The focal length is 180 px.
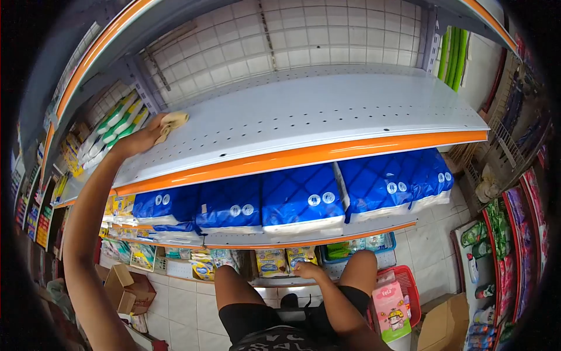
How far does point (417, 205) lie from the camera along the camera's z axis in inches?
13.06

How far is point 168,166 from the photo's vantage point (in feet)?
0.846

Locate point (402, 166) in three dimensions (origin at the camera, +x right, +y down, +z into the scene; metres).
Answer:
(0.278, -0.025, 0.354)

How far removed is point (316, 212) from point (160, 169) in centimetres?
30.0

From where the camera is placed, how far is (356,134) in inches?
8.84

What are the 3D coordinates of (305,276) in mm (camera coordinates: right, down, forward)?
(69, 329, 521)

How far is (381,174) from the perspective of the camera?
345 mm

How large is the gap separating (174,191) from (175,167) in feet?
0.280

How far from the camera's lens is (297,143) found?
0.232 meters

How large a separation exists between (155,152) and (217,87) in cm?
26.6

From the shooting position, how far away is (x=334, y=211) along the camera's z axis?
1.081ft

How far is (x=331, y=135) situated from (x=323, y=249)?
0.697 metres

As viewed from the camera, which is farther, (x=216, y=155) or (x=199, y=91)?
(x=199, y=91)

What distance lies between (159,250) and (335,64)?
4.348 feet

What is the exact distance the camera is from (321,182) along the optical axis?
361 mm

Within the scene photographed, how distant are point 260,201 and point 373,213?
233 mm

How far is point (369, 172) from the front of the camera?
35.0 centimetres

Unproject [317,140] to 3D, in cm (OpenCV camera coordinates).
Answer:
(4.4, -4.7, 22.9)

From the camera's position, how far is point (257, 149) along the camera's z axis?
0.780 feet
